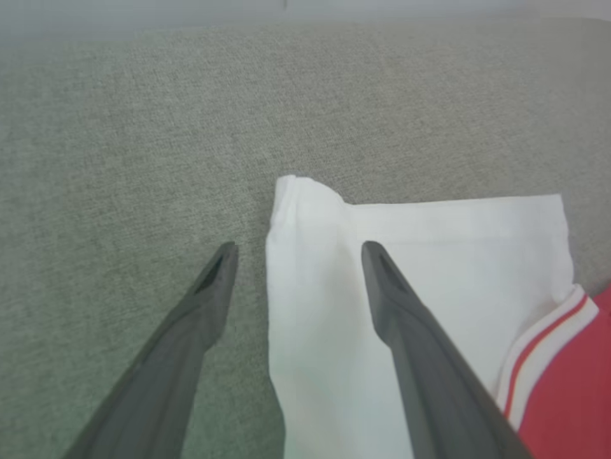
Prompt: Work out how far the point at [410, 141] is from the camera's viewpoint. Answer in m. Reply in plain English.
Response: From the lens, the point at [410, 141] is about 0.188 m away.

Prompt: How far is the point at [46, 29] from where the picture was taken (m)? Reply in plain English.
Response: The z-distance from the camera to the point at [46, 29] is 0.235 m.

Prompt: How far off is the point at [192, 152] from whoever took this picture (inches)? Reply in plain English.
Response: The z-distance from the camera to the point at [192, 152] is 5.7 in.

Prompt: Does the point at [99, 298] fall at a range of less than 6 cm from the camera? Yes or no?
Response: no

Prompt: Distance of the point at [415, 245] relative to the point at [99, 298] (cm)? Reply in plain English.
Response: From the point at [99, 298] to the point at [415, 245] it is 14.2 cm.

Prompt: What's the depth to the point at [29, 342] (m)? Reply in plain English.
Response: The camera is separated from the point at [29, 342] by 0.094 m.

